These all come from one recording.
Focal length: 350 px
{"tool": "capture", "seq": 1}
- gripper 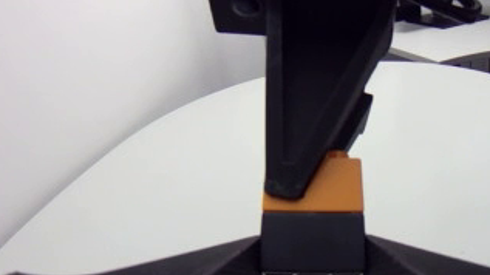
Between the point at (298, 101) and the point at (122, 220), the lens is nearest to the point at (298, 101).
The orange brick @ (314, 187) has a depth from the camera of 10.5 centimeters.
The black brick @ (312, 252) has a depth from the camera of 9.6 centimeters.
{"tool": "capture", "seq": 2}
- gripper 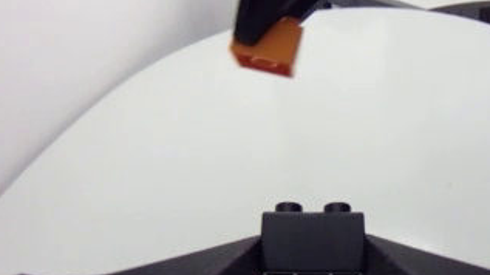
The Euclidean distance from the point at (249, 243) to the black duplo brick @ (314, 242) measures 1.9 centimeters.
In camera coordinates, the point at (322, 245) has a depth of 9.9 centimeters.
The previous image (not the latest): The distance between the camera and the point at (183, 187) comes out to 53.3 centimeters.
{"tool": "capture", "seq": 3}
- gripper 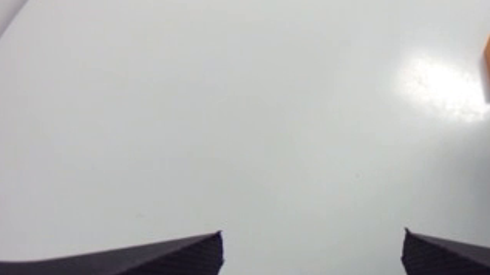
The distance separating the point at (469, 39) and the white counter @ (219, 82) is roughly 17.3 centimeters.
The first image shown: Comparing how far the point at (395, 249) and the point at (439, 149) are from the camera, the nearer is the point at (395, 249).
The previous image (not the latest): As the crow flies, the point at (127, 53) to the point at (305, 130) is 54.7 centimeters.
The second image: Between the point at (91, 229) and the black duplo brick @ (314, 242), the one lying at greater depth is the point at (91, 229).
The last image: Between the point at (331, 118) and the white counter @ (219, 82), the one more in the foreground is the point at (331, 118).
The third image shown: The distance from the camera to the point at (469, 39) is 19.2 centimeters.
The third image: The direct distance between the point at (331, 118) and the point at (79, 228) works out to 19.4 centimeters.
